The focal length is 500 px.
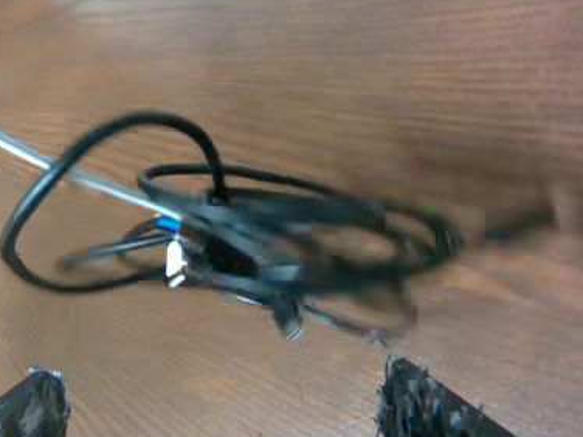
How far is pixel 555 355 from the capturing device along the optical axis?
23.1 centimetres

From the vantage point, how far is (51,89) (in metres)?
0.566

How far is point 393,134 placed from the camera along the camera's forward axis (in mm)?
310

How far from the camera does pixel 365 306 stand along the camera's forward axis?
11.01 inches

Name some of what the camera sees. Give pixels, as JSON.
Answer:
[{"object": "black cables", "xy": [228, 245]}]

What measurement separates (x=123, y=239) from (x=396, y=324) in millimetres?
233

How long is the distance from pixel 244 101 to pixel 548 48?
19.4 cm

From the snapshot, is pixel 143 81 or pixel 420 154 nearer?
pixel 420 154

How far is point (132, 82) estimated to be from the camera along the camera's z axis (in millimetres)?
476

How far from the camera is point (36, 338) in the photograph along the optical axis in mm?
417

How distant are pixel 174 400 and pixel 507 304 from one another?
8.04 inches

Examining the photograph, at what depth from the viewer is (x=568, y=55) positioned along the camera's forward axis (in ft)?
0.905

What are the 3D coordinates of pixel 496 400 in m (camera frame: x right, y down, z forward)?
(0.088, 0.080, 0.234)

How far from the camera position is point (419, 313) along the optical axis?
26.4 centimetres

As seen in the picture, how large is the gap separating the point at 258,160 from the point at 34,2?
0.556 m

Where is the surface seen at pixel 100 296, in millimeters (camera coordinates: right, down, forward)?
(-157, 64, 392)

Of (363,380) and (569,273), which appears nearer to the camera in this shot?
(569,273)

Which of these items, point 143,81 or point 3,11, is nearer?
point 143,81
